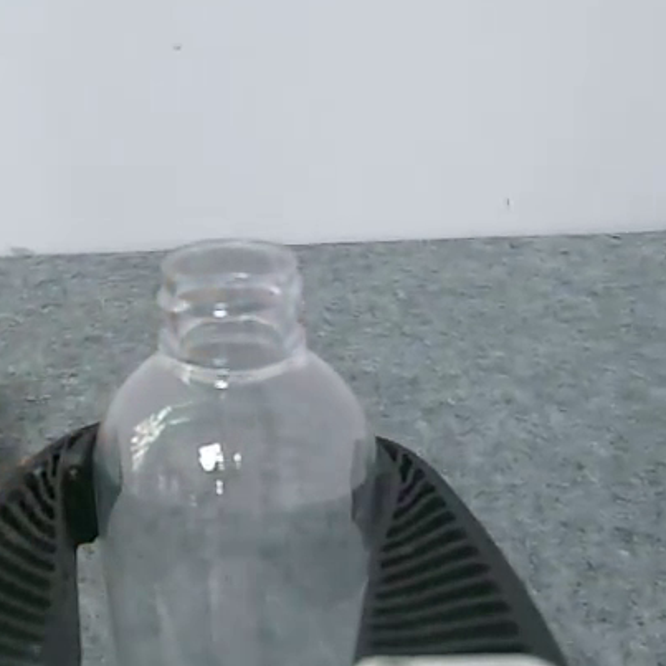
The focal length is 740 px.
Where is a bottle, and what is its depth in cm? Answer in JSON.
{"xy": [235, 453], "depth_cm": 11.0}
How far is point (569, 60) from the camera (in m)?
0.484
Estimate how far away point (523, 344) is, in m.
0.439
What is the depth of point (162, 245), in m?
0.518
